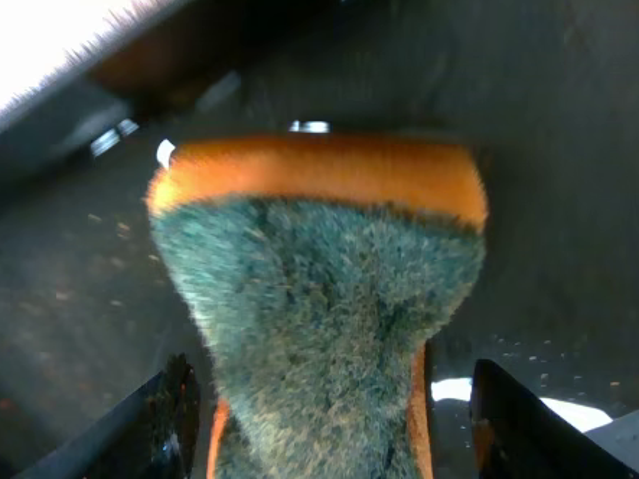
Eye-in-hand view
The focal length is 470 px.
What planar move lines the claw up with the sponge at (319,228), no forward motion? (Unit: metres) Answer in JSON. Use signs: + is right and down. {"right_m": -0.001, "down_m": -0.039}
